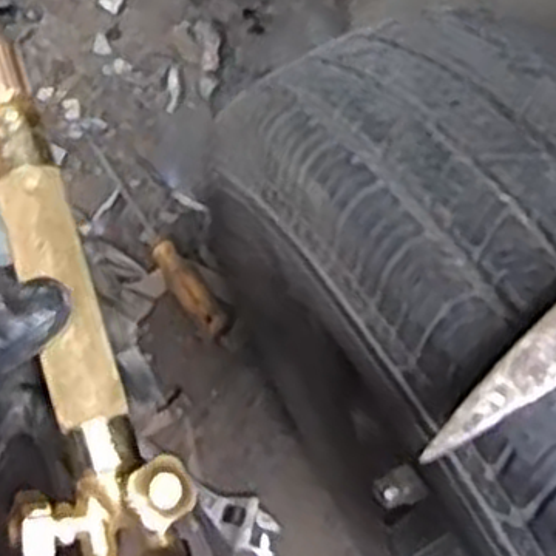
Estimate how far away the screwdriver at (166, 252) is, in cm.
97.8
